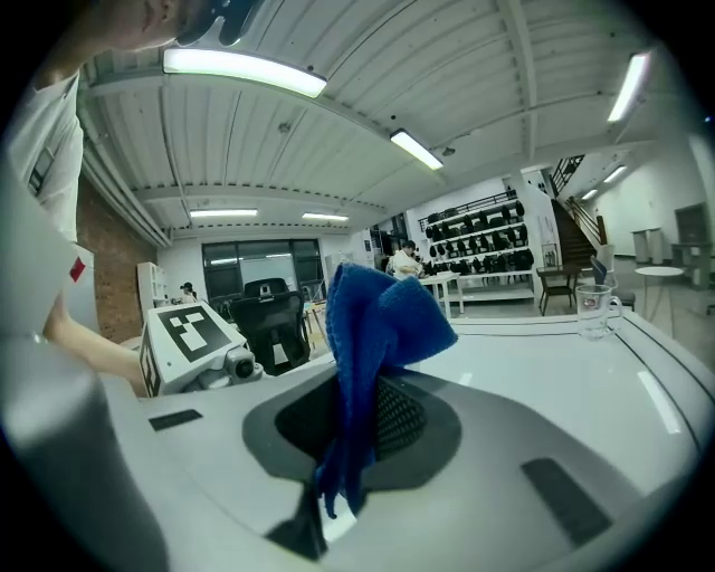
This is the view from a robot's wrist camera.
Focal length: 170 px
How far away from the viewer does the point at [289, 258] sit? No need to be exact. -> Roughly 4.8 m.
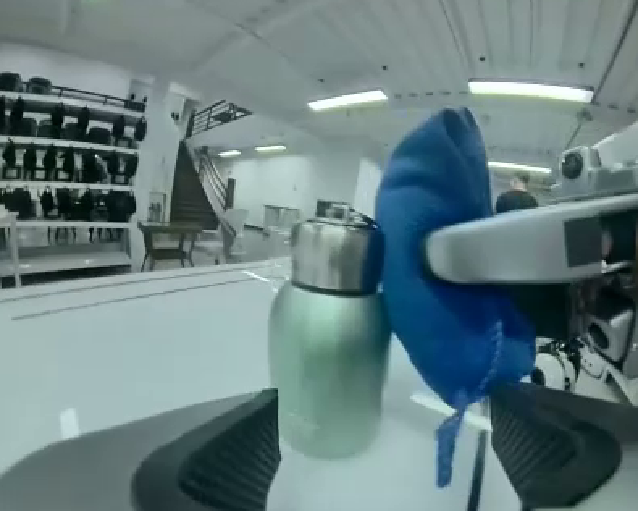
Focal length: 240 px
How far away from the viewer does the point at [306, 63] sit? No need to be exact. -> Roughly 2.7 m.
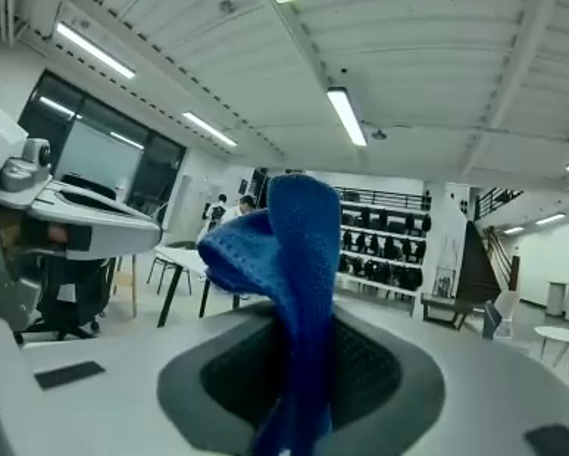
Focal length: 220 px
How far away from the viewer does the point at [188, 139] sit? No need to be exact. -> Roughly 4.5 m.
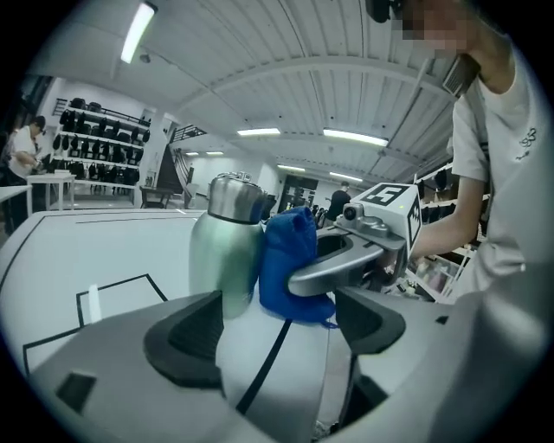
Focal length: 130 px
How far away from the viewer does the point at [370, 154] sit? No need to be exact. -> Roughly 2.8 m.
